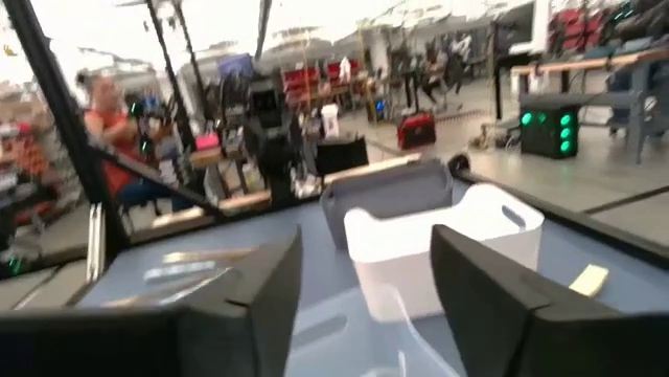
Prompt: Distance of the surface at <318, 44> from the lens?
Response: 445 cm

Prompt: Distance of the surface at <414, 148> from the lens?
Response: 432 cm

Prompt: Distance of the surface at <625, 310> from the lens?
Response: 31 cm

Prompt: Distance of the surface at <135, 135> from the lens?
Response: 206 cm

Prompt: Distance of the surface at <139, 16> from the lens?
Response: 302 cm

Prompt: Distance of the surface at <340, 314> from the lens?
Response: 28 cm

Prompt: camera to the surface at <250, 292> distance pls
Response: 6 cm

Prompt: Say how far the surface at <250, 292> is from the surface at <340, 314>.
Response: 23 cm

